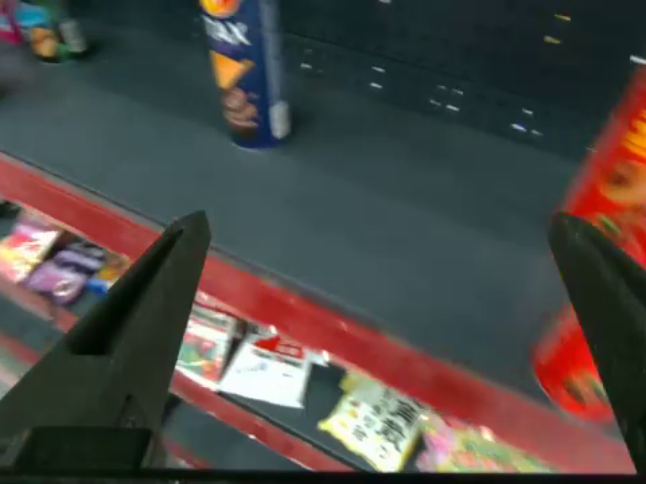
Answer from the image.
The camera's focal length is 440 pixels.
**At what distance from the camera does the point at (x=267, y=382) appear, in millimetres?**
714 millimetres

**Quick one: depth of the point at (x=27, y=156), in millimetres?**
466 millimetres

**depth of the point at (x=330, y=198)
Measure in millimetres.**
422 millimetres

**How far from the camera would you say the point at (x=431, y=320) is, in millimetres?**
330 millimetres

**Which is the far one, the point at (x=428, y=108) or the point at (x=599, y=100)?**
the point at (x=428, y=108)

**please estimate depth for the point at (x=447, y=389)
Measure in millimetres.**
306 millimetres

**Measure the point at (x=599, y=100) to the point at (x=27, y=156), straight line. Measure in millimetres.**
579 millimetres

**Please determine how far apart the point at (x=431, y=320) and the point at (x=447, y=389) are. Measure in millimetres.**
50 millimetres

